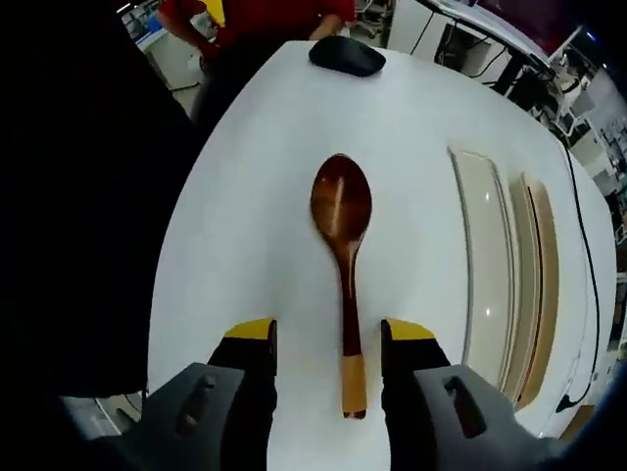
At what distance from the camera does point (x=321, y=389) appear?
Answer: 10.8 centimetres
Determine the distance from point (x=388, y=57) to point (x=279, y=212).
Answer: 28.0 centimetres
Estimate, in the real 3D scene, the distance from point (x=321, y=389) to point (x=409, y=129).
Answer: 22.5 centimetres
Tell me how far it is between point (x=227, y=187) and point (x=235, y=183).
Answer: 0.7 centimetres
